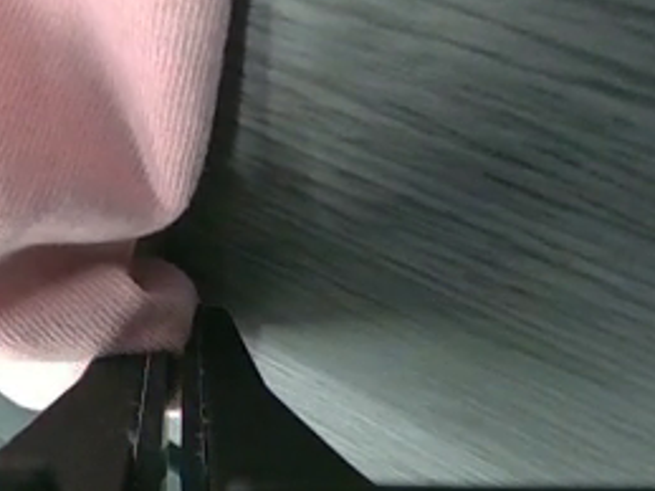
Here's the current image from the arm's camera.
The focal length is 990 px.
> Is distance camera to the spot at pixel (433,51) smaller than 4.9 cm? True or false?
False
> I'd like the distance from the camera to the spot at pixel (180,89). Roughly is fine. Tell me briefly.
About 10 cm.
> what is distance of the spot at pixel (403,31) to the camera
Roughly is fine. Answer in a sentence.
It's roughly 9 cm from the lens.
